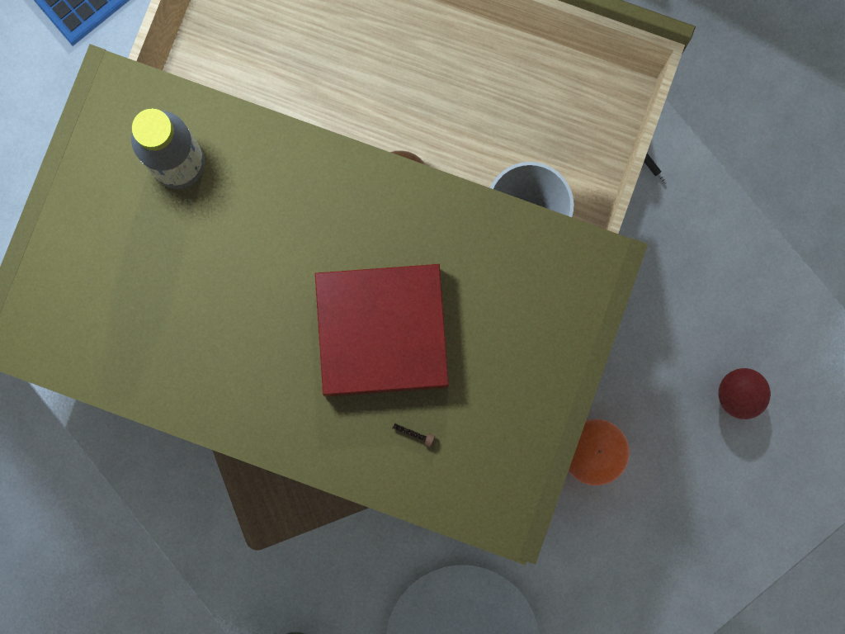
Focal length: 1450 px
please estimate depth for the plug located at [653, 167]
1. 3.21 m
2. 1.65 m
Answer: 2
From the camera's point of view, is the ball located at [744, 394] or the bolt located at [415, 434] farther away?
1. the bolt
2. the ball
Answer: 2
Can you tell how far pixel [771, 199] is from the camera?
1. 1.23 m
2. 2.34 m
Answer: 2
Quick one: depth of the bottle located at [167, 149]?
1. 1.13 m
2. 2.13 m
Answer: 1
